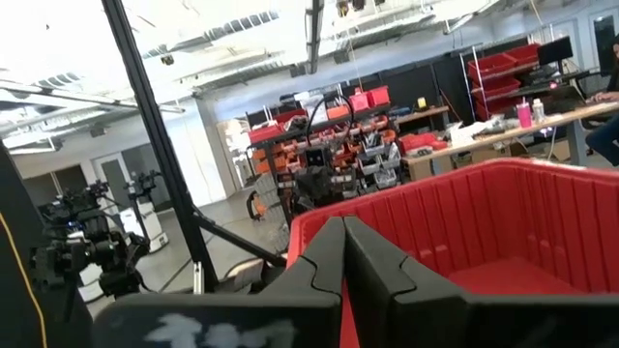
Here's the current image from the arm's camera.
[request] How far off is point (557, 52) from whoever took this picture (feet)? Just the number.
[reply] 12.8
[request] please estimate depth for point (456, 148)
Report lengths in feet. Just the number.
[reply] 7.6
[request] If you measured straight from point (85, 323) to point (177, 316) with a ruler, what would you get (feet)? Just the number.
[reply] 9.9
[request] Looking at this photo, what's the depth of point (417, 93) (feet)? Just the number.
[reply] 15.4
